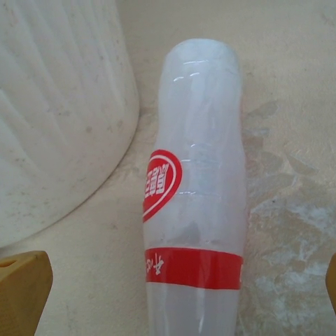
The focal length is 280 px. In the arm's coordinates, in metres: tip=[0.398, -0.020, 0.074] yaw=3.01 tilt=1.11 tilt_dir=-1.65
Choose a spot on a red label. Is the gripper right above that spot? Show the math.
Red label: at (164, 183)
Going straight down, the gripper lands at: (194, 281)
Gap right in the picture: about -0.012 m
Gap up in the picture: about 0.041 m
Picture right, in the arm's axes = (cos(yaw), sin(yaw)) = (cos(3.01), sin(3.01)) = (-0.991, 0.131)
Picture up, in the arm's axes = (-sin(yaw), cos(yaw)) = (-0.131, -0.991)
Move = gap right * picture right + gap up * picture up = -0.012 * (-0.991, 0.131) + 0.041 * (-0.131, -0.991) = (0.007, -0.042) m
Goal = tip + move = (0.398, -0.020) + (0.007, -0.042) = (0.405, -0.062) m
Distance to move = sqrt(0.007^2 + (-0.042)^2) = 0.043 m
Lined up (within 0.02 m)? 0.043 >= 0.02, so no
